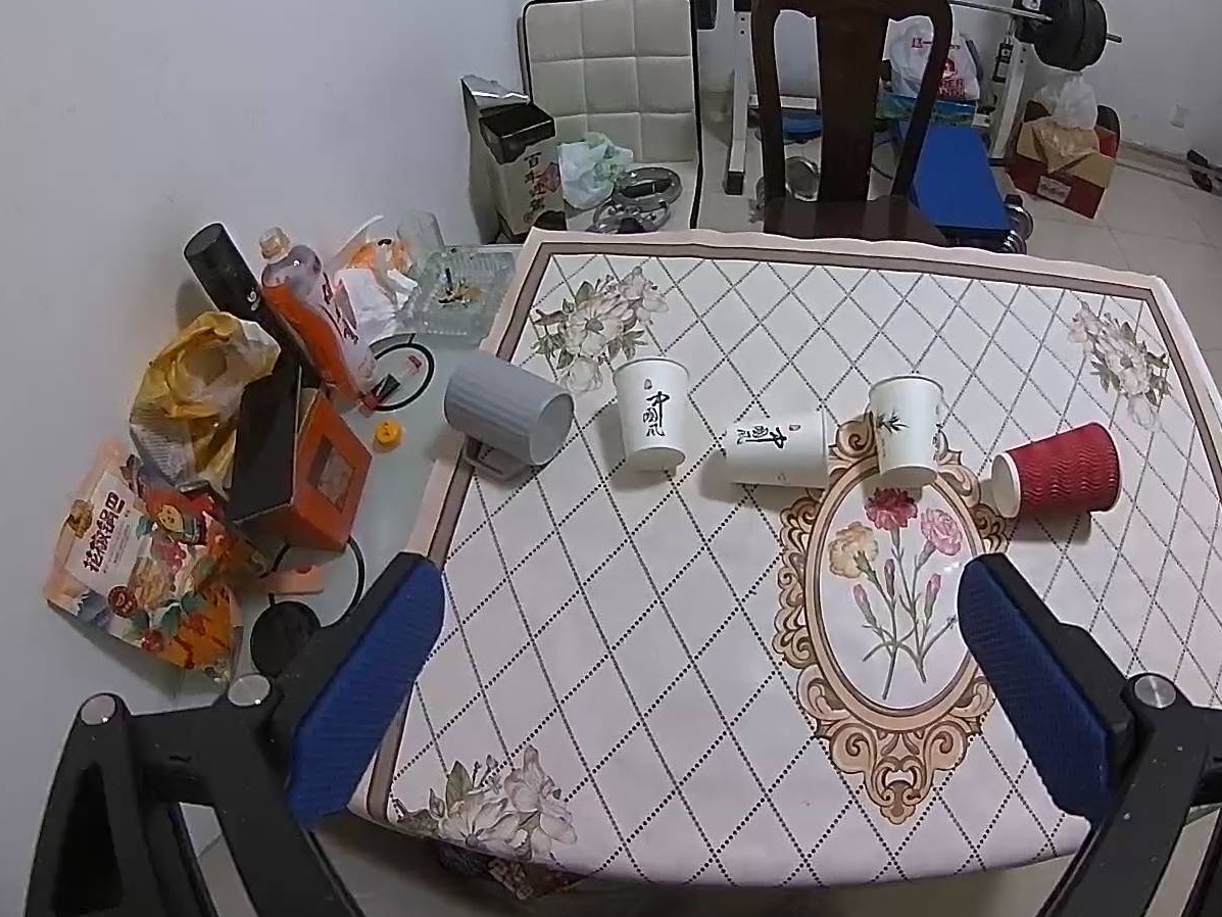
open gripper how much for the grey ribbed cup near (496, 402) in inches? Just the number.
3.1

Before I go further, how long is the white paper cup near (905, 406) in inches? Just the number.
4.0

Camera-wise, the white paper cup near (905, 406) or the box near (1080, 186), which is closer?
white paper cup

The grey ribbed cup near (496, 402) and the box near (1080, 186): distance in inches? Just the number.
87.6

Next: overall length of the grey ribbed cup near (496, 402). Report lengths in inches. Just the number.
4.9

